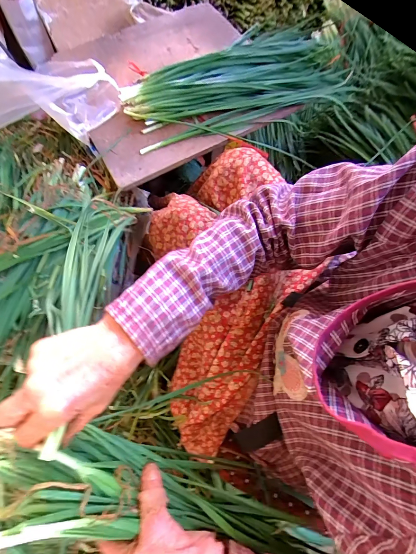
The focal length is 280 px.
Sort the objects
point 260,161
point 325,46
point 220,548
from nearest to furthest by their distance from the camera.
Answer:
point 220,548
point 260,161
point 325,46

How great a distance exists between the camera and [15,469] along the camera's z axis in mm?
261

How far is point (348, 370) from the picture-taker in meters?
0.266

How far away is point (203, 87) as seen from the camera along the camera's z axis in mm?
592

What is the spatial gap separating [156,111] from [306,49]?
42.4 centimetres

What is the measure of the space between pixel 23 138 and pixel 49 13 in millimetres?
410

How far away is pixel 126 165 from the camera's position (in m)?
0.565

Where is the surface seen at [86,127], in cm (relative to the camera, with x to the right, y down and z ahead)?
(-24.8, -30.7, 57.9)

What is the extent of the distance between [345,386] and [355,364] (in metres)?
0.028

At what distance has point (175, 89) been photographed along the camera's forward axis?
0.576 meters

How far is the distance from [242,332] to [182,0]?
2.108m

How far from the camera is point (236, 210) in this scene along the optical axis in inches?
13.52

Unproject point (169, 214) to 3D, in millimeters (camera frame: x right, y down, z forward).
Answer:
(-69, -113, 508)

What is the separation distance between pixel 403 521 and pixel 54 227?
1.928 ft

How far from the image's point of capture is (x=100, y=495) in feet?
0.877

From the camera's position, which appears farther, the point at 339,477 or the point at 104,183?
the point at 104,183

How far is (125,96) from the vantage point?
23.30 inches

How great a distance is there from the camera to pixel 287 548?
1.104 feet

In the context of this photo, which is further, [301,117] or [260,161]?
[301,117]

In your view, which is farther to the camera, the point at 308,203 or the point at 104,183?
the point at 104,183

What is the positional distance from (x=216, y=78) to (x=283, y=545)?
2.627 feet

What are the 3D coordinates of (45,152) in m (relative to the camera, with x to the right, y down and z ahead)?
(-0.413, -0.316, 0.717)

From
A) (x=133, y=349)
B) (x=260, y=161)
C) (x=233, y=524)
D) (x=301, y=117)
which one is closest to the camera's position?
(x=133, y=349)
